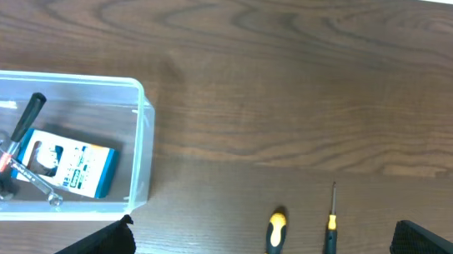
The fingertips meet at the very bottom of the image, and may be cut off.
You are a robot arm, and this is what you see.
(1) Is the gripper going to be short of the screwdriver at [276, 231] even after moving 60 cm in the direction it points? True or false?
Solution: false
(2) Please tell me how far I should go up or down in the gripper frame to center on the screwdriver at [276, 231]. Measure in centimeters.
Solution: 22.3 down
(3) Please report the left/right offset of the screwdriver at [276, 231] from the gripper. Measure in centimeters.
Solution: 2.3 right
